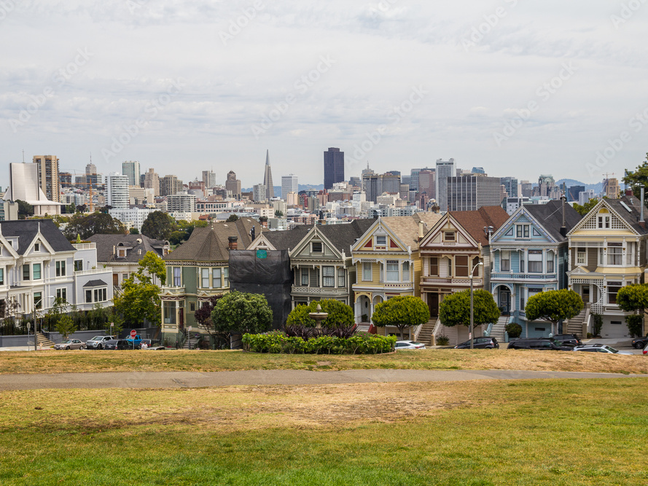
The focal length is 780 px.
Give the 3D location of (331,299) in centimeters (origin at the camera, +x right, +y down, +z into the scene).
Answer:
(57, 437, 6084)

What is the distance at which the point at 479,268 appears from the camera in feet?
196

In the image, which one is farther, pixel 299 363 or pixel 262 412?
pixel 299 363

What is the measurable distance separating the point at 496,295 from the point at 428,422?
3874cm

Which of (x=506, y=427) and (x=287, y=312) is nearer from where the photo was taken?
(x=506, y=427)

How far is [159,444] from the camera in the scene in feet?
65.8

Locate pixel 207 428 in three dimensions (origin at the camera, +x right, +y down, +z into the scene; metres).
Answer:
(-3.25, 5.16, 21.85)

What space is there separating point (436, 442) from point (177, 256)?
168ft

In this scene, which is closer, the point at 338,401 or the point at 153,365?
the point at 338,401

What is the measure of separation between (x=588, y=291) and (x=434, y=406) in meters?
37.0

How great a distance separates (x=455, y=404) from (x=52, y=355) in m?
20.9

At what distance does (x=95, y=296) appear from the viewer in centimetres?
7715

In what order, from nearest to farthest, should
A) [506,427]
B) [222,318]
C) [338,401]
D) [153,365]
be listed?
[506,427] → [338,401] → [153,365] → [222,318]

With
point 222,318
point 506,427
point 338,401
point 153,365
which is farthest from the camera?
point 222,318

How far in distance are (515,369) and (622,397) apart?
800 cm

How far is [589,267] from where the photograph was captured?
57.5 metres

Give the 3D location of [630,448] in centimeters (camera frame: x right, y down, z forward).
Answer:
(766, 513, 1942)

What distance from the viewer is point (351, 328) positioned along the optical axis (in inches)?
1626

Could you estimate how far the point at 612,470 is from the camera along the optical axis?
17.7 m

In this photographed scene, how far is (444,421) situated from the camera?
22779 mm

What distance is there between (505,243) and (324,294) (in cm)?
1481

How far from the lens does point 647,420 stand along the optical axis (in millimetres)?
22492

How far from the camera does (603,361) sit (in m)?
36.1
